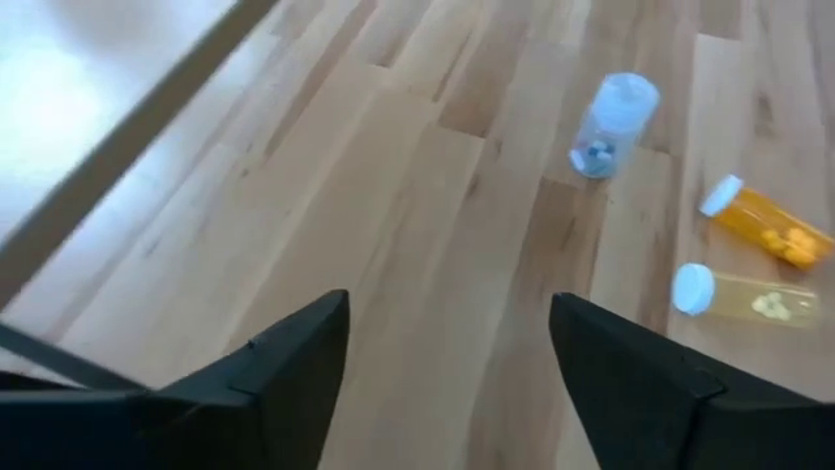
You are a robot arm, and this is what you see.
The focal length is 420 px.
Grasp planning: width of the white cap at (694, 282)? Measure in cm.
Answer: 2.1
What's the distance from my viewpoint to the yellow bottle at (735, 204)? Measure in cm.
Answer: 24.6
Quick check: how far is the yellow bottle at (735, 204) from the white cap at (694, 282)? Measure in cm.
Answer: 6.2
